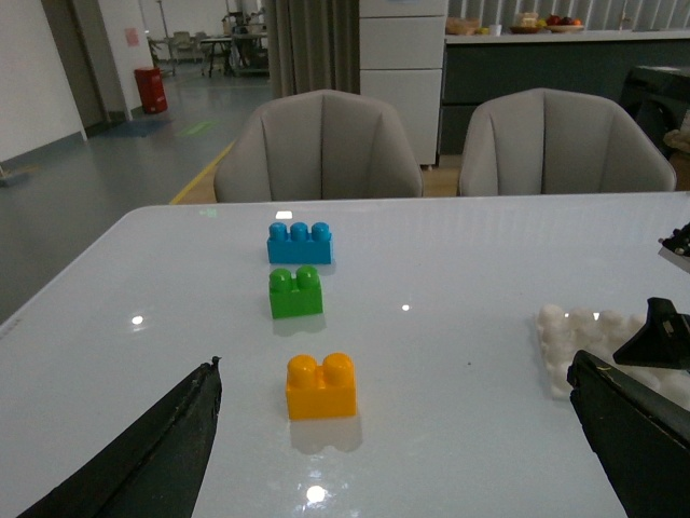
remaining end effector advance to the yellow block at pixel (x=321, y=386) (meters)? 0.202
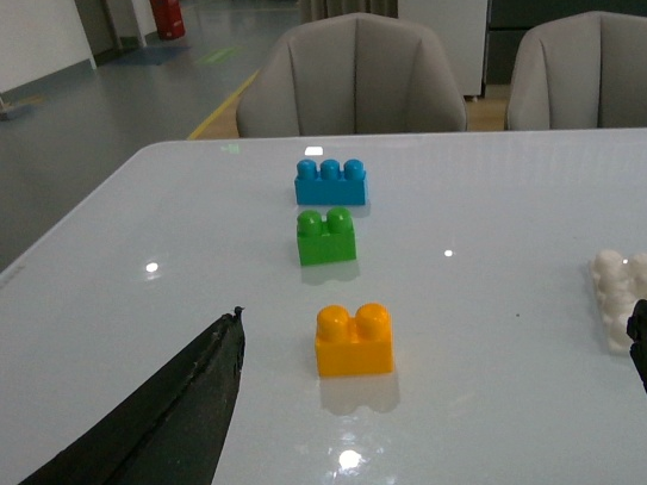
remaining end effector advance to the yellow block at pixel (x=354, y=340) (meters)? 0.202
